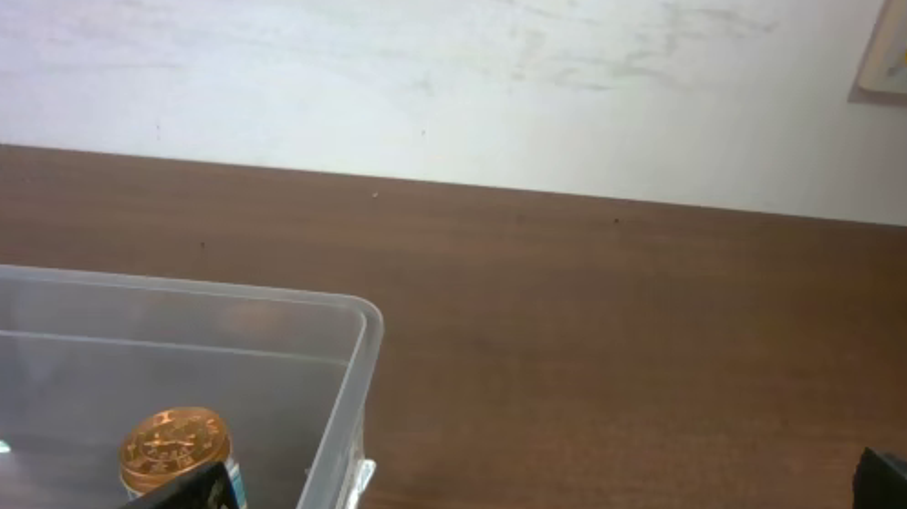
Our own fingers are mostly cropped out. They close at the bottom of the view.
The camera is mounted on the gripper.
For the fingertips to be even with the jar, the arm must advance 11.6cm.
Aligning the TCP with the jar requires a shift to the left.
